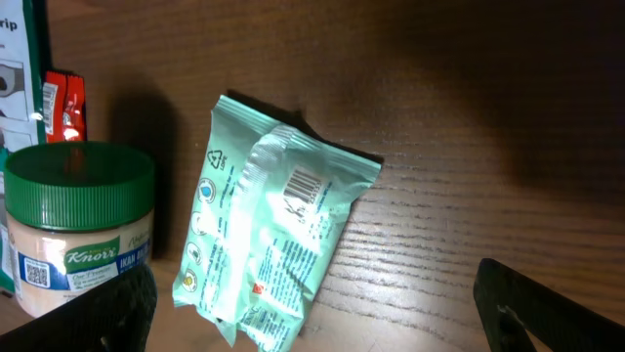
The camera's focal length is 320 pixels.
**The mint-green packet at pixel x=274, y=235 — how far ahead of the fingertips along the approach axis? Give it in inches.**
Approx. 2.0 in

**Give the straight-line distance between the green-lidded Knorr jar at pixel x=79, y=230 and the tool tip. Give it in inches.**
Approx. 4.8 in

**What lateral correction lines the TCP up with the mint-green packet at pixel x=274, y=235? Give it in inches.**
Left 0.6 in

